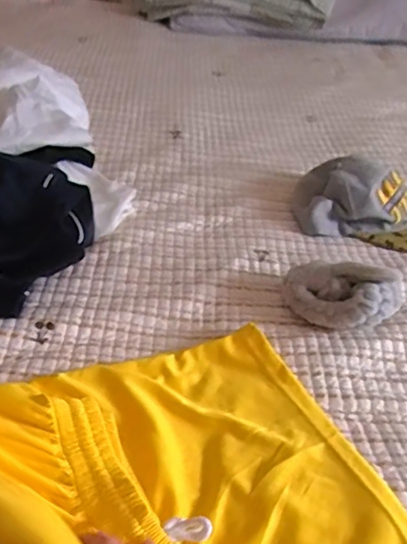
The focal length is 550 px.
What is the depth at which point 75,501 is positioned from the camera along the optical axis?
0.390 metres

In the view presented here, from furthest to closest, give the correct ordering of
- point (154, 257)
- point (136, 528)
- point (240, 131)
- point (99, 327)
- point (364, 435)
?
point (240, 131)
point (154, 257)
point (99, 327)
point (364, 435)
point (136, 528)

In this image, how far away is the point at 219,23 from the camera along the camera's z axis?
5.336 ft

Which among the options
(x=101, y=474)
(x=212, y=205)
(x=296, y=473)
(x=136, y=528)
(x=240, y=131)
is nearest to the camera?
(x=136, y=528)

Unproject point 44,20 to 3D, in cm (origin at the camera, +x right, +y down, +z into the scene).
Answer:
(-43.2, -66.8, 151.7)

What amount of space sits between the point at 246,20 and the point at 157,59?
0.343 m

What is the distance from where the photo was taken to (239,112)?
3.986 ft

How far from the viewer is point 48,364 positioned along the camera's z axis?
553mm

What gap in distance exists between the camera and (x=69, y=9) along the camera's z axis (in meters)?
1.628

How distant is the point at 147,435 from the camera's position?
1.586ft

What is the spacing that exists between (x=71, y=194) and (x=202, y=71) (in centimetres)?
78.6

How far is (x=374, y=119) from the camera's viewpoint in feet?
4.008

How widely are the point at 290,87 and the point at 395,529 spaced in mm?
1106

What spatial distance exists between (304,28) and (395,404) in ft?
4.341

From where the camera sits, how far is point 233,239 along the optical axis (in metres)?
0.797

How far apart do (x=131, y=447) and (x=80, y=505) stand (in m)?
0.087

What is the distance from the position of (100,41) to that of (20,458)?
1.298 m

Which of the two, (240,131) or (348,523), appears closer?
(348,523)

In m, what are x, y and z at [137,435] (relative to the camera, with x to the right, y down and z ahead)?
(-0.060, 0.148, 0.480)

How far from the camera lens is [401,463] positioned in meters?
0.512

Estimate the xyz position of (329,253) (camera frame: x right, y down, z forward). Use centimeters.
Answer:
(17.4, -2.2, 80.0)

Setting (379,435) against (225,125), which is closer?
(379,435)

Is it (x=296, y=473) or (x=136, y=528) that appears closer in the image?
(x=136, y=528)
